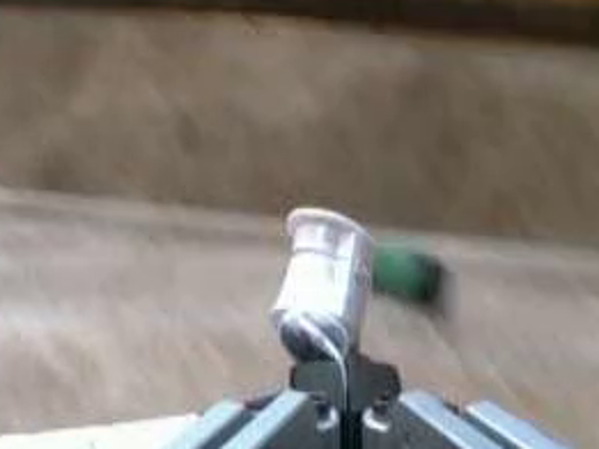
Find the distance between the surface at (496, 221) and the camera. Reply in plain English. Its depth is about 624 mm.
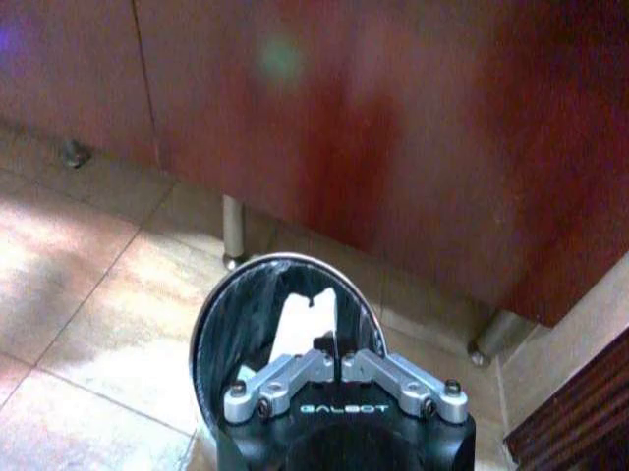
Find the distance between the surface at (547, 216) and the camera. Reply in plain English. Its depth is about 472 mm.
